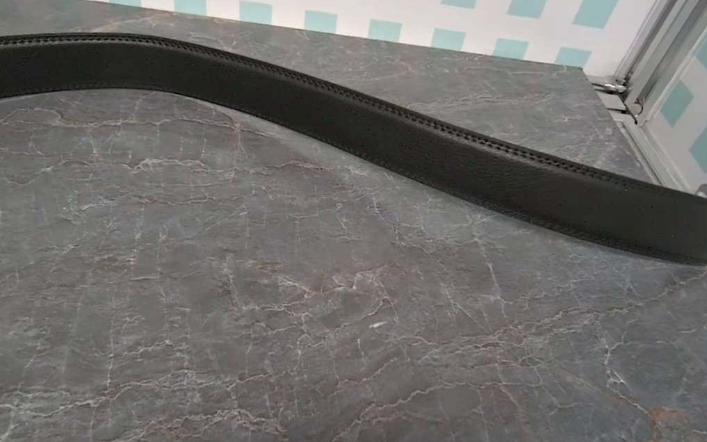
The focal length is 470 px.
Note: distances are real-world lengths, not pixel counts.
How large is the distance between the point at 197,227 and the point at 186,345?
69 millimetres

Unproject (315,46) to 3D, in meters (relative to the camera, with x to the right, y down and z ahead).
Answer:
(-0.035, -0.141, 0.418)

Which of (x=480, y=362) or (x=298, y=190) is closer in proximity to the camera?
(x=480, y=362)

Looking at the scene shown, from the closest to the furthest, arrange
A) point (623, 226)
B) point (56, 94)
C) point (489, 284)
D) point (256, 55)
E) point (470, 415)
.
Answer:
point (470, 415) < point (489, 284) < point (623, 226) < point (56, 94) < point (256, 55)

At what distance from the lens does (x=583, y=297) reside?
260 millimetres

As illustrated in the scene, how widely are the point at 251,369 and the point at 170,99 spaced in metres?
0.21

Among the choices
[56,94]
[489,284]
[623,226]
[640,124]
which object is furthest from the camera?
[640,124]

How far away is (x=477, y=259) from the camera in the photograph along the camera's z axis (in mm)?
266

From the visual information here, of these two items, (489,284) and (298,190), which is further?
(298,190)

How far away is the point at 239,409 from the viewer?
0.603 feet

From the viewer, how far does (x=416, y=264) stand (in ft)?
0.84

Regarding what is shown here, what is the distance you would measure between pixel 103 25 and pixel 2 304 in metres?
0.28

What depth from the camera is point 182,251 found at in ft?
0.77

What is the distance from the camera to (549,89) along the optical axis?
43.0 centimetres

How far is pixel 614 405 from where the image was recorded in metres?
0.22

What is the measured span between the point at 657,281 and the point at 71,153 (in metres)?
0.35

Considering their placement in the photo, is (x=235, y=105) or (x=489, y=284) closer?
(x=489, y=284)

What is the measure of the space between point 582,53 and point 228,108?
1.165 ft

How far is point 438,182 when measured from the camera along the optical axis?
11.62 inches

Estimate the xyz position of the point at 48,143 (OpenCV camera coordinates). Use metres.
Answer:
(-0.187, -0.044, 0.276)

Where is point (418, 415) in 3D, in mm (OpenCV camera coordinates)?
(27, 77, 195)

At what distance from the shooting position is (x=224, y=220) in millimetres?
255

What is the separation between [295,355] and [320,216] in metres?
0.09
